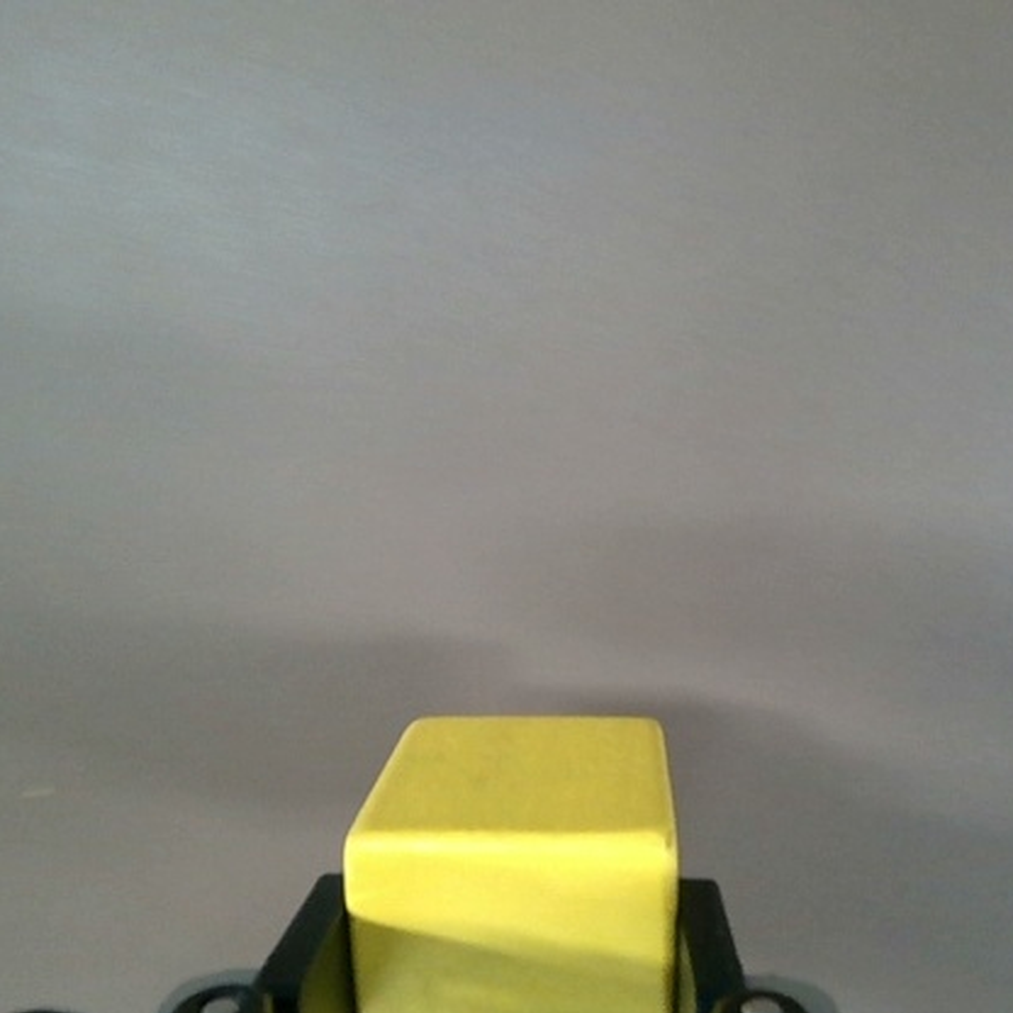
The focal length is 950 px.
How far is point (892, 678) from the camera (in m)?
0.24
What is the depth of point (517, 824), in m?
0.14
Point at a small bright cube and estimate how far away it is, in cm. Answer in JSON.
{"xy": [512, 904], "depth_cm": 13.8}
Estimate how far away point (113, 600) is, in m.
0.25
